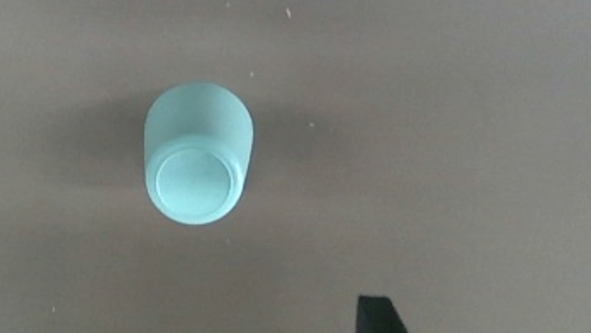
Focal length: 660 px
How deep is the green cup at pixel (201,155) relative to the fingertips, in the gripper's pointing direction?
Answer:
21 cm
